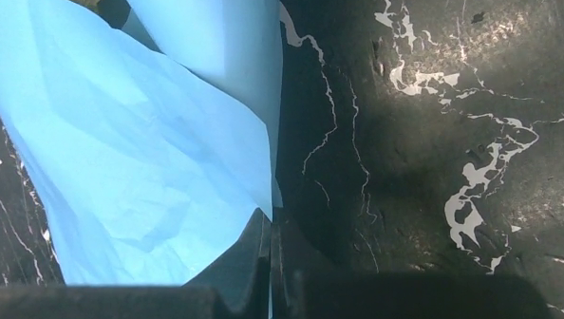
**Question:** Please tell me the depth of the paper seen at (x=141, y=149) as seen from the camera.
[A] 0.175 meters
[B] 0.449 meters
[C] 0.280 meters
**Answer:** [A]

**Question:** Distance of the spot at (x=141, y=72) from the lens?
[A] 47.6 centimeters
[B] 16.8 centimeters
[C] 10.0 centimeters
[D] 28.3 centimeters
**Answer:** [B]

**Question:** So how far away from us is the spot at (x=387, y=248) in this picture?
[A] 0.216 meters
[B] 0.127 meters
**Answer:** [A]

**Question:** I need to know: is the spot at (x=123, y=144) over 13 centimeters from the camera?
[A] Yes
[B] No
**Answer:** [A]

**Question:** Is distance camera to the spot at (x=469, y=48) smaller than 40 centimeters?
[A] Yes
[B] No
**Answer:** [A]

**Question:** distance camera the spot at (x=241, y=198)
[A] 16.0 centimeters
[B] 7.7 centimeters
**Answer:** [A]

